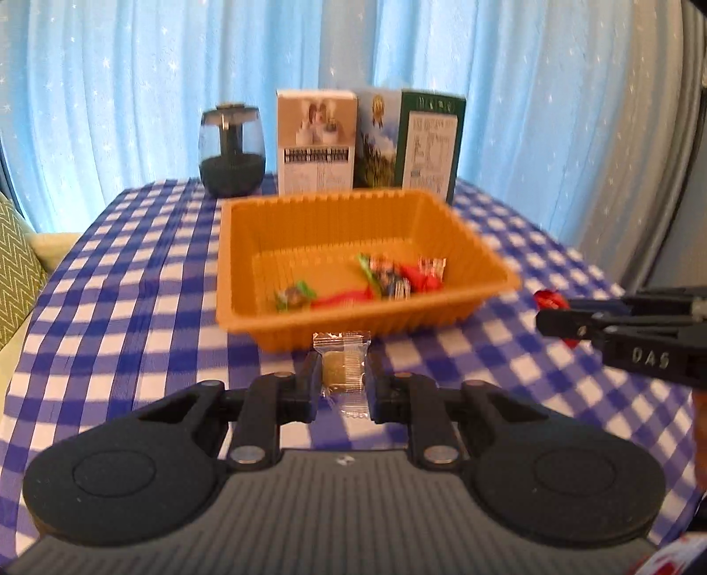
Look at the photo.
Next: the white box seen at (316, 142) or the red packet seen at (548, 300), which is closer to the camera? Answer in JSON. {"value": "red packet"}
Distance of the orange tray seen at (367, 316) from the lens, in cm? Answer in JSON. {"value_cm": 26.5}
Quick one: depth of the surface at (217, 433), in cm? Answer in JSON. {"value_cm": 7.9}
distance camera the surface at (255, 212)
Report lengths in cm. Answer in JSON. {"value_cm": 37.8}
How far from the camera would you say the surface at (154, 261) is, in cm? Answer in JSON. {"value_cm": 37.6}
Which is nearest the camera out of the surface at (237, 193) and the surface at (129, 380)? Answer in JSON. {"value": "surface at (129, 380)"}
